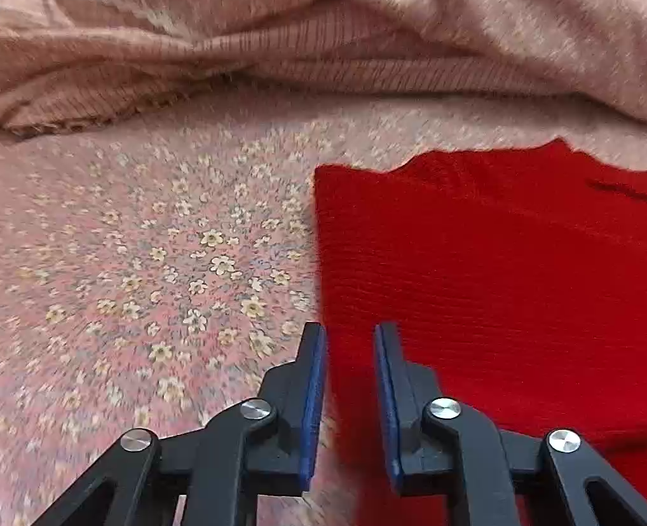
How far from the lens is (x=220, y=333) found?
0.163m

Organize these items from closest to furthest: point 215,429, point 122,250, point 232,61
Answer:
point 215,429 → point 122,250 → point 232,61

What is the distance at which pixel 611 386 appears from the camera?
0.115 meters

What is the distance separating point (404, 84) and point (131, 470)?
0.892 feet

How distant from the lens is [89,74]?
225mm

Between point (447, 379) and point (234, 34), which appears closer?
point (447, 379)

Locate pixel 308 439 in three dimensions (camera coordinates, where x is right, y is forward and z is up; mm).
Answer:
(-3, 73, -36)

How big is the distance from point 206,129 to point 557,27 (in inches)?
10.19

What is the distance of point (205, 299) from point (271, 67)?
0.544ft

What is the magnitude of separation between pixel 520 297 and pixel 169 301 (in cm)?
15.2

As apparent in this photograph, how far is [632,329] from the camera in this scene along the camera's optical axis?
12.7 centimetres

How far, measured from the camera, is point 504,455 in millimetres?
61

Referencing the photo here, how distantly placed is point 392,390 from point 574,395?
8.4 centimetres

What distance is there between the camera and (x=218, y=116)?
244 millimetres

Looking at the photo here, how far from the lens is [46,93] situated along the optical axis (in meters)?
0.226

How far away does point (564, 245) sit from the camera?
0.154 metres

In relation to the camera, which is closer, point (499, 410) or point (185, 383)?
point (499, 410)

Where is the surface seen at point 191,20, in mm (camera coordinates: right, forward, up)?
(-87, 203, 151)

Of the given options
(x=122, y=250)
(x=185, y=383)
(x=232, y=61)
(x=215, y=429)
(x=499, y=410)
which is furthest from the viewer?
(x=232, y=61)

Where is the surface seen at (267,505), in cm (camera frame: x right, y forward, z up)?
(-2.2, 12.1, -8.8)

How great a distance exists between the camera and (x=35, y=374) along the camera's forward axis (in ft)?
0.455

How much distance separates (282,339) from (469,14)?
0.729 feet
